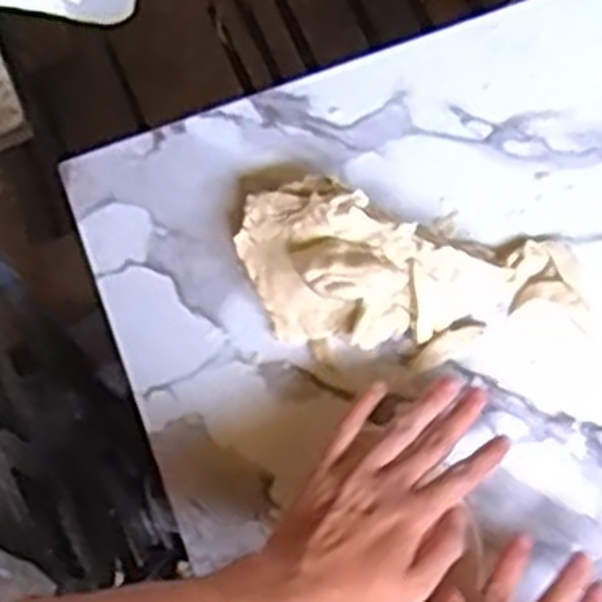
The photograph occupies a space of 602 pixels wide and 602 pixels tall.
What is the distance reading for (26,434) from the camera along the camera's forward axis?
65.5 centimetres

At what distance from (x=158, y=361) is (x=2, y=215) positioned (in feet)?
1.217

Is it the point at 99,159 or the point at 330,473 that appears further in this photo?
the point at 99,159

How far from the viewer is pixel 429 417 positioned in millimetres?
610

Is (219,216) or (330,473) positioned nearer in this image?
(330,473)

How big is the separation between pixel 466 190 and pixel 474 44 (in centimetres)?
10.8

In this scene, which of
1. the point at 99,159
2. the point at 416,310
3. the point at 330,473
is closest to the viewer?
the point at 330,473

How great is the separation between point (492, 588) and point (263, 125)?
352 mm

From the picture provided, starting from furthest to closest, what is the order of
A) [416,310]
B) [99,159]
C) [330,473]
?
1. [99,159]
2. [416,310]
3. [330,473]

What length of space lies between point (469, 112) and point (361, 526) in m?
0.308

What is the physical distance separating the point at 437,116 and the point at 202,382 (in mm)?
245

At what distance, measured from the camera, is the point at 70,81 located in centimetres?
115.5

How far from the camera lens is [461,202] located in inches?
27.28

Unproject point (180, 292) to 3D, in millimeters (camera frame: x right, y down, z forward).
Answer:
(-79, -5, 690)

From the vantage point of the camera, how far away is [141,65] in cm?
119.4

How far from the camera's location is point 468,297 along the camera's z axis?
663 millimetres

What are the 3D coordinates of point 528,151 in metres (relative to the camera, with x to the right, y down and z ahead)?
(0.157, -0.102, 0.703)

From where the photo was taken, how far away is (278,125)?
0.722 meters

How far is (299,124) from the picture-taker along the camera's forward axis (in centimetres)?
72.0

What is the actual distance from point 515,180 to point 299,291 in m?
0.168

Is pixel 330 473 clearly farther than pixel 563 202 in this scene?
No

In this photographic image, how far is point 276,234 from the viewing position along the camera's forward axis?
0.675 meters

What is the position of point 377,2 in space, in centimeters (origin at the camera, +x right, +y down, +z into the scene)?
(8.9, -33.8, 119.2)
